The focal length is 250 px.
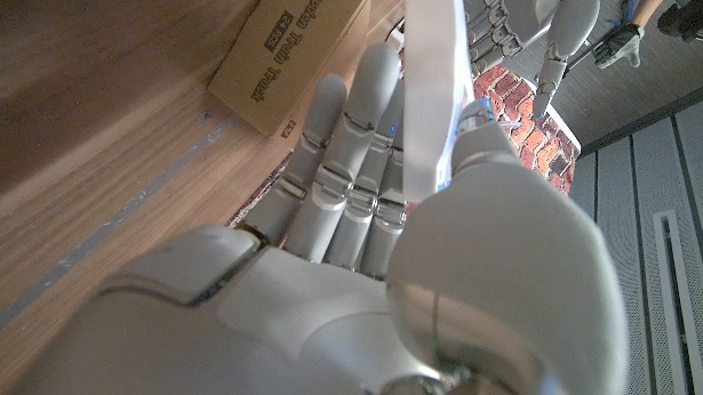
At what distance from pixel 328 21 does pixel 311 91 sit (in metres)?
0.052

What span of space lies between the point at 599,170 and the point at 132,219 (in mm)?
2131

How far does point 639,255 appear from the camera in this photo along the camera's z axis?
3.624 feet

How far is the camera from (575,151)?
96.7 cm

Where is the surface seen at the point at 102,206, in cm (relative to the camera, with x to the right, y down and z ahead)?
(-18.4, 0.6, 19.4)

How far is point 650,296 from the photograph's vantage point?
1003 mm

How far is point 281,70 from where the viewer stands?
21.4 cm

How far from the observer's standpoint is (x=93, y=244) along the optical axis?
0.209 m

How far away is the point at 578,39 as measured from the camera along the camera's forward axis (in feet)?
0.912

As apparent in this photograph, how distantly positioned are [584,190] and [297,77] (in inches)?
76.56

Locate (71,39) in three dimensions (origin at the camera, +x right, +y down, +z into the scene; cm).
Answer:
(-12.6, -6.6, 12.2)

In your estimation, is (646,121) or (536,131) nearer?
(536,131)

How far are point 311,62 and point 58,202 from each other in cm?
18.8

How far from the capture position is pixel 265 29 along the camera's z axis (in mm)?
211

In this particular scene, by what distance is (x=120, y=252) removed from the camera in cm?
24.8

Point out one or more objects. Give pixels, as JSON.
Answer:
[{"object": "medicine box", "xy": [433, 96]}]

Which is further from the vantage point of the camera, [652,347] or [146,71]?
[652,347]

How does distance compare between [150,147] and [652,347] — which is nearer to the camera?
[150,147]
